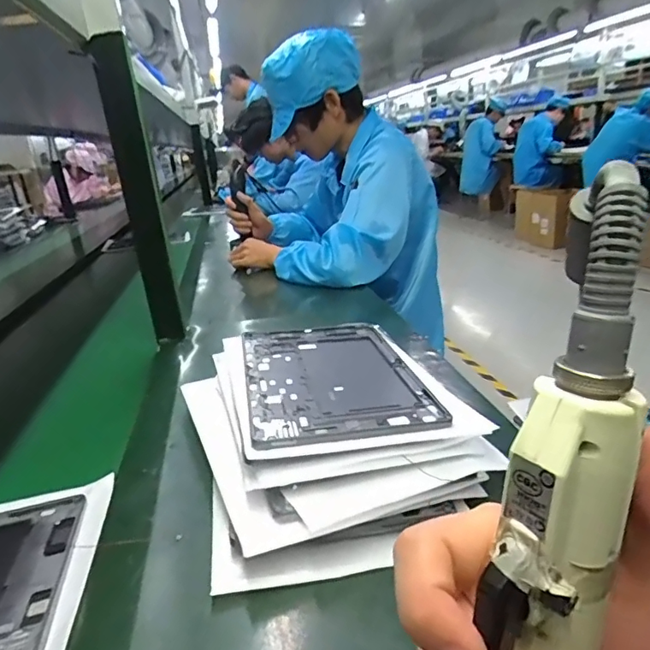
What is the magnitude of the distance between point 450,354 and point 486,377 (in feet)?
0.708

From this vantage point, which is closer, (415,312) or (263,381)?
(263,381)

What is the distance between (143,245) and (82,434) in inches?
10.73

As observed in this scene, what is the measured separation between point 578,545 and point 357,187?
0.936 m

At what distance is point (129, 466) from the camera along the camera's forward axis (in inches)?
18.26

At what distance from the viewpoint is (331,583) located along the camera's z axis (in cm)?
33.3

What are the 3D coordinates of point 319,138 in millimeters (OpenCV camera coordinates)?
(-13, -427, 1132)

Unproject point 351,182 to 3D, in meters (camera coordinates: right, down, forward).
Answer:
(0.055, -0.300, 1.038)

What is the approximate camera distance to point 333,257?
0.982m

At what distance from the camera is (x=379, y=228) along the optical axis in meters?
0.986

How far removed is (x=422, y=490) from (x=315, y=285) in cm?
66.9

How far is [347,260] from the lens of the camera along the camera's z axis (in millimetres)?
973

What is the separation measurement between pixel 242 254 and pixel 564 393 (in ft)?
3.515

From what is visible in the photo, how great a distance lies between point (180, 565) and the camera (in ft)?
1.153

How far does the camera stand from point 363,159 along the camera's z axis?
101.4 cm

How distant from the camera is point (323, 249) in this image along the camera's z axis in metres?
1.006

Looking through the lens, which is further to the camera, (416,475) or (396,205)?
(396,205)

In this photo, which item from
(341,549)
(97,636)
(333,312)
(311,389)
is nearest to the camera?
(97,636)

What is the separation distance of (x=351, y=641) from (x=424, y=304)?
39.51 inches

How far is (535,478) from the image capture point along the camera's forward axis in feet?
0.463

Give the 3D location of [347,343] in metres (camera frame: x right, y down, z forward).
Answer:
(0.027, 0.022, 0.594)

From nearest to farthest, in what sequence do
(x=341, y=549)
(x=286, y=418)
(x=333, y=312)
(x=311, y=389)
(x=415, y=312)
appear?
(x=341, y=549) → (x=286, y=418) → (x=311, y=389) → (x=333, y=312) → (x=415, y=312)

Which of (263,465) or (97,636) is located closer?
(97,636)
